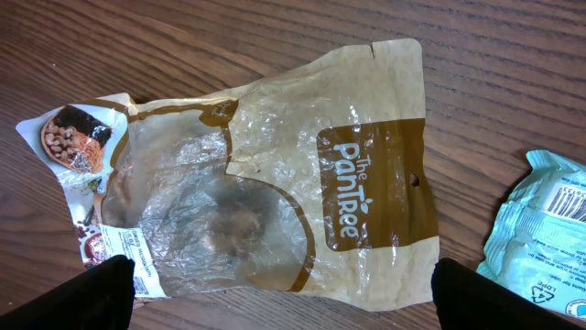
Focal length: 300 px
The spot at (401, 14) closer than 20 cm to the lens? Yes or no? Yes.
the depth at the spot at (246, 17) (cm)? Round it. 18 cm.
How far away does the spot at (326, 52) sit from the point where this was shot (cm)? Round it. 17 cm.
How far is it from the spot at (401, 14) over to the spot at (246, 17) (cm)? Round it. 9 cm.
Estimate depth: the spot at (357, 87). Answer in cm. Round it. 15 cm.
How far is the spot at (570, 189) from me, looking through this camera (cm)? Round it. 14 cm.
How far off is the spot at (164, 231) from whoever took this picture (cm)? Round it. 17 cm.
